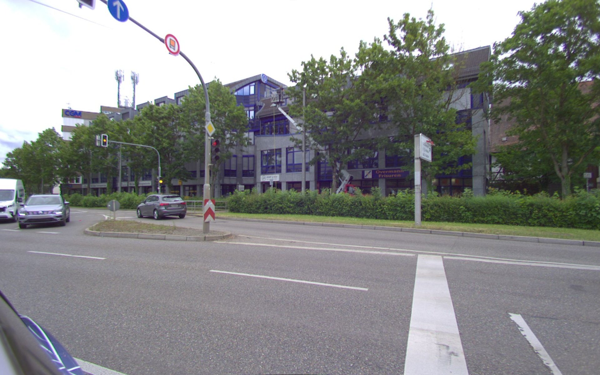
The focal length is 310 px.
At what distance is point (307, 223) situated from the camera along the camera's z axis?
13833 mm

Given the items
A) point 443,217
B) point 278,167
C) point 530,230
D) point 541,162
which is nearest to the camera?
point 530,230

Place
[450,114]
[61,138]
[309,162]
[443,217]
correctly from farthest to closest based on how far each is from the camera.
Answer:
[61,138], [309,162], [450,114], [443,217]

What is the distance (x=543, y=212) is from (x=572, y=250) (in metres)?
7.06

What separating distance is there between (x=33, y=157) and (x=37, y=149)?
205 centimetres

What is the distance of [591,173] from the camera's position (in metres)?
20.4

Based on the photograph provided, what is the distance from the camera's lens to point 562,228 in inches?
467

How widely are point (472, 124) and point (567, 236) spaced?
58.2ft

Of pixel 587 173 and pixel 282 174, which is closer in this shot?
pixel 587 173

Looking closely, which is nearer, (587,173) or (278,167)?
(587,173)

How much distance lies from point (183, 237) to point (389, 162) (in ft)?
72.3

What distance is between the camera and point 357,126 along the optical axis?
29.9 meters

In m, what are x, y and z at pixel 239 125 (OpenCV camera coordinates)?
(-5.93, -6.37, 33.30)

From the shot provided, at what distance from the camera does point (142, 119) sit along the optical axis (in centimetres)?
4002

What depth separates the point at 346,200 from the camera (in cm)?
1872

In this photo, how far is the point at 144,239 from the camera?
10668 millimetres

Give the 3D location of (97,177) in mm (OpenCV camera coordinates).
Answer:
(-38560, -1745, 60877)

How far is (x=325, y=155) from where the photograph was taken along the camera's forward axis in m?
29.7

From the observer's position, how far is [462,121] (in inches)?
997

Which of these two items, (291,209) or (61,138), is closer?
(291,209)

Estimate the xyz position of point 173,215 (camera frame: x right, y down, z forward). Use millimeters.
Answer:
(-7088, 1631, 18176)

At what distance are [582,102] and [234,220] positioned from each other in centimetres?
2327

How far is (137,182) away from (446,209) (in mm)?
42198
